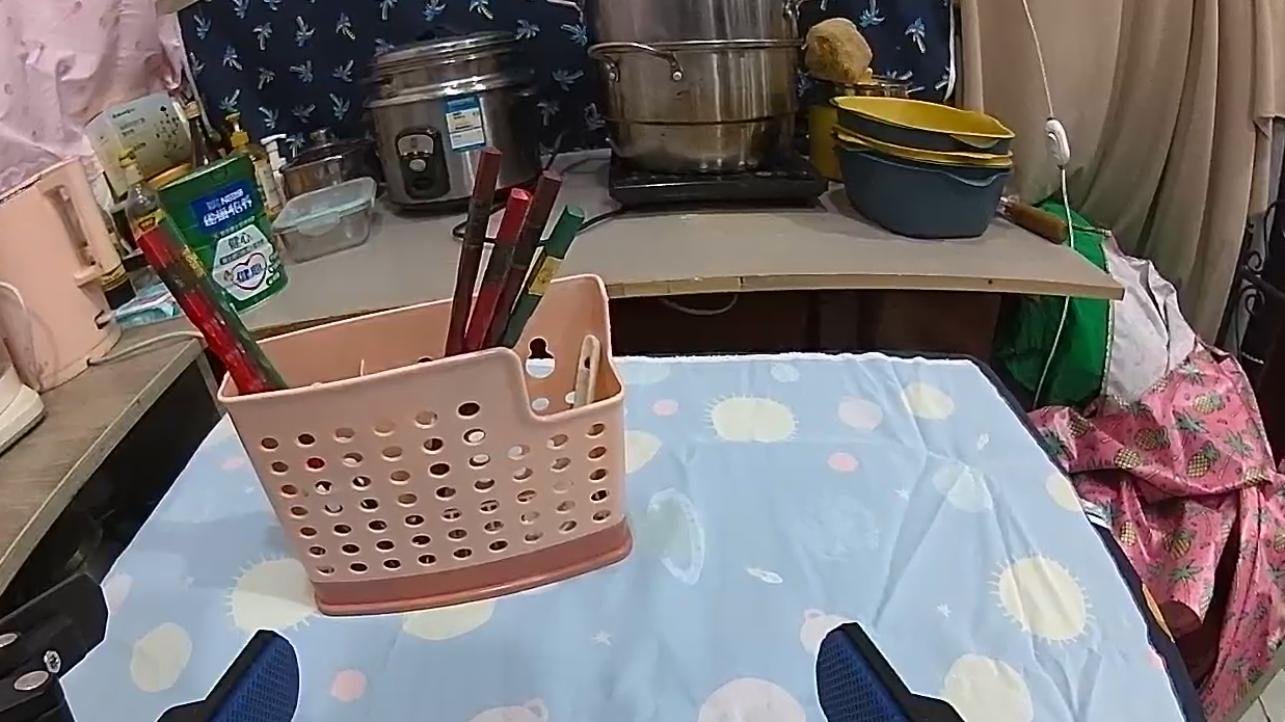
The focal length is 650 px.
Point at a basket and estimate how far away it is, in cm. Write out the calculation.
Pixel: (419, 478)
Opposite edges: (262, 485), (621, 420)
Span in the image = √((621 − 262)² + (485 − 420)²) = 365 px
True span ≈ 17.8 cm
Distance from the camera = focal length × true span / span in the image = 650 × 17.8 / 365 = 31.7 cm
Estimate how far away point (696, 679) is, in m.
0.286
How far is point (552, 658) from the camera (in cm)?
30.6
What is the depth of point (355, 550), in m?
0.323
